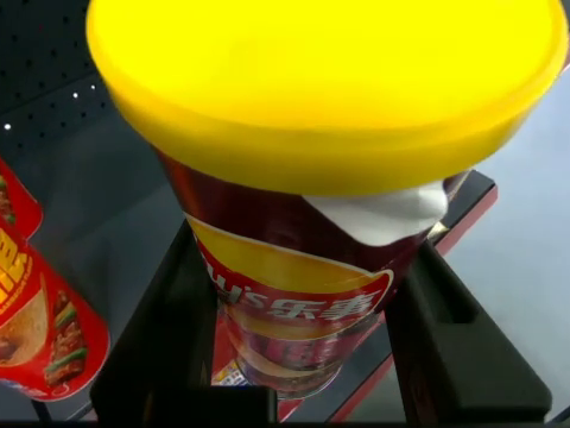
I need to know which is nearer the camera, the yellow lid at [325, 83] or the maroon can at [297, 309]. The yellow lid, by the look of it.
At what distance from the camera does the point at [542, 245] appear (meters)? I'd estimate 1.492 m.
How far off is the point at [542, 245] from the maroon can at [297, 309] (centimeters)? That's roughly 171.5 cm.
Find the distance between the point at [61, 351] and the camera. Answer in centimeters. Depth: 21.6 cm.
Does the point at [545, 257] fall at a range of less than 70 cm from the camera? nope
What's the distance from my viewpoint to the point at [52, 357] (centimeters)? Roughly 21.2 cm.
